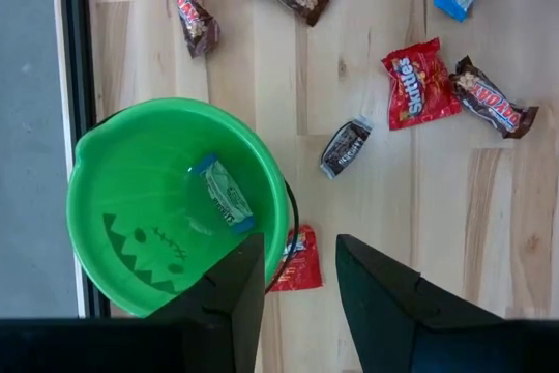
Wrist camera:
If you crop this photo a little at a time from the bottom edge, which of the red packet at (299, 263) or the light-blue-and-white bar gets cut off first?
the red packet
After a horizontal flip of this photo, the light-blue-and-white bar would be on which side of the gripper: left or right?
right
